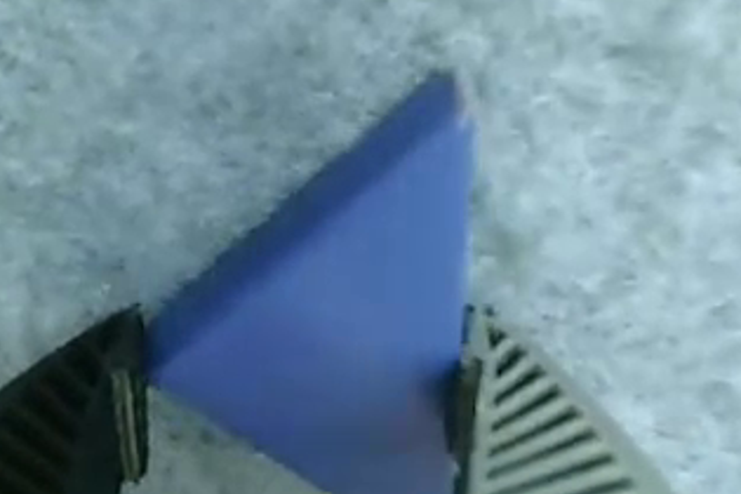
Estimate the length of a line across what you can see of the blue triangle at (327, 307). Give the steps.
Actual size ≈ 2.9 cm
Opposite edges: (175, 297), (461, 317)
Size in the image = sqrt((461 - 175)^2 + (317 - 297)^2) = 287 px
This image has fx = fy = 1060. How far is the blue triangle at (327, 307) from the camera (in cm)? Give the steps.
Depth = focal length * actual size / size in the image = 1060 * 2.9 / 287 = 10.7 cm
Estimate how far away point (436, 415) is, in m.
0.114
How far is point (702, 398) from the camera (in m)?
0.112
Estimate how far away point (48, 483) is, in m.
0.100
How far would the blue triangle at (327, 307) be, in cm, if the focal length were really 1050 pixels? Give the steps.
Depth = focal length * actual size / size in the image = 1050 * 2.9 / 287 = 10.6 cm
